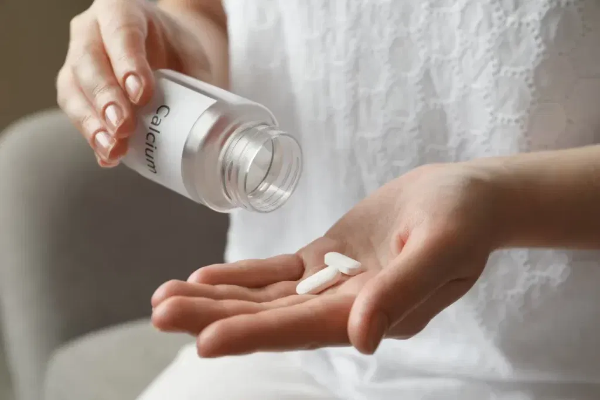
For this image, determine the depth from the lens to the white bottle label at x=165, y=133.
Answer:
From where the picture was taken, the white bottle label at x=165, y=133 is about 45.6 cm away.
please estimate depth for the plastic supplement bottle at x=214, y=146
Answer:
The estimated depth of the plastic supplement bottle at x=214, y=146 from the camera is 44.7 cm.
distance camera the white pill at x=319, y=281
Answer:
The distance from the camera to the white pill at x=319, y=281 is 40.6 cm.
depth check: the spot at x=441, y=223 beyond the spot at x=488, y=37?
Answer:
No
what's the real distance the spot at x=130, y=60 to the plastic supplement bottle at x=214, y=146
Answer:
The Euclidean distance from the spot at x=130, y=60 to the plastic supplement bottle at x=214, y=146 measures 5.9 cm.
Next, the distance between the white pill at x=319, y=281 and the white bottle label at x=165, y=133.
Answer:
Straight-line distance, the white pill at x=319, y=281 to the white bottle label at x=165, y=133: 10.9 cm.
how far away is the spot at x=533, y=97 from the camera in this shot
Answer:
The camera sees the spot at x=533, y=97 at a depth of 44.9 cm.
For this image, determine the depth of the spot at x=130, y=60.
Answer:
The distance from the camera to the spot at x=130, y=60 is 46.0 cm.
